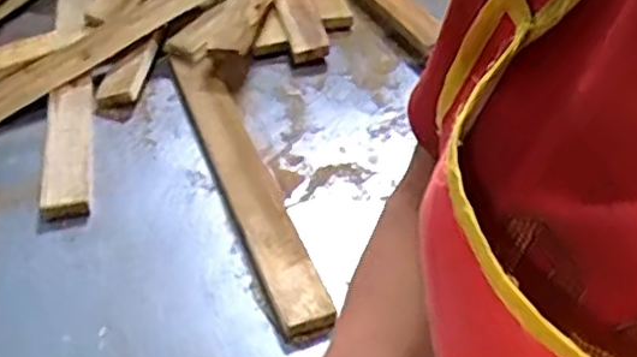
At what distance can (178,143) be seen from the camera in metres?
0.927

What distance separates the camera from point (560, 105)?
243mm

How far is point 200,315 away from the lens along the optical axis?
2.299ft

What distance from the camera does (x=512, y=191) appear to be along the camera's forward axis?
25.6cm

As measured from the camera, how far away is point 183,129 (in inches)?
37.55

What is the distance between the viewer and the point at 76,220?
0.808 m

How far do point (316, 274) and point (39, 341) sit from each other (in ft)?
0.860

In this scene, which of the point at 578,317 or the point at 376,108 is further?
the point at 376,108

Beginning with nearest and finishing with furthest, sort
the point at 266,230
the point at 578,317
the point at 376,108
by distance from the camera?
the point at 578,317 → the point at 266,230 → the point at 376,108

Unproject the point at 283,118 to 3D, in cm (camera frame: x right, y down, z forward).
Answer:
(-4.5, -7.6, 95.6)

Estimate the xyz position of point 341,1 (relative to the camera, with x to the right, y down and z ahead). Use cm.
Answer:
(3.7, -28.0, 119.9)

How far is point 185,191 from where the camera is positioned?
0.843 metres

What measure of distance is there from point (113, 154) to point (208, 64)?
0.679 ft

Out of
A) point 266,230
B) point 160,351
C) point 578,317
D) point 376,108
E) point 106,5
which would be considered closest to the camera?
point 578,317

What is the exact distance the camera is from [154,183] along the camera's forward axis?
2.787ft

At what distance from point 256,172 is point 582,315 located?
639 millimetres

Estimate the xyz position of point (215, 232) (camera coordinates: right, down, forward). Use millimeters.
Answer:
(-107, 56, 792)

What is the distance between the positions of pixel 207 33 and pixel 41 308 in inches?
17.43

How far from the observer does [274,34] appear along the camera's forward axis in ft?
3.543

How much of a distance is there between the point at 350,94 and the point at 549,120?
0.762m

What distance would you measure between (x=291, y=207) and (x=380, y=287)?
414 millimetres

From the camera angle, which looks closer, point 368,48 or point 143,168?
point 143,168

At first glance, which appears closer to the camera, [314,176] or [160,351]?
[160,351]
